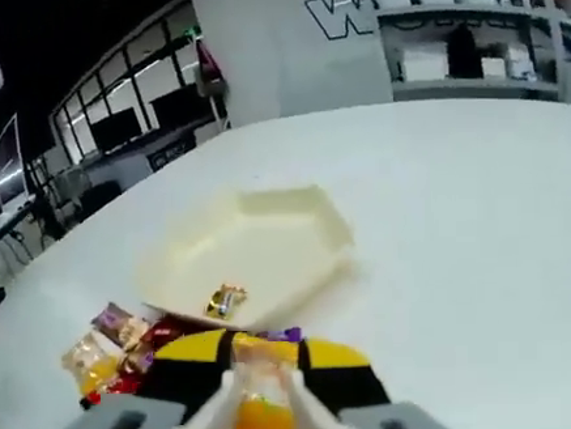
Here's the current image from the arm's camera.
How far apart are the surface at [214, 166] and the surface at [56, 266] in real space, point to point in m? 0.44
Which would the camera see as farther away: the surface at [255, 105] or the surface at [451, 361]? surface at [255, 105]
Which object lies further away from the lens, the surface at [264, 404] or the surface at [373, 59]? surface at [373, 59]
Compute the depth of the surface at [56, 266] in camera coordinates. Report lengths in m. 0.40
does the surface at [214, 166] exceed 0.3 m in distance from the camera Yes
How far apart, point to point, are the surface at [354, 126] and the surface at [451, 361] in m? 0.64
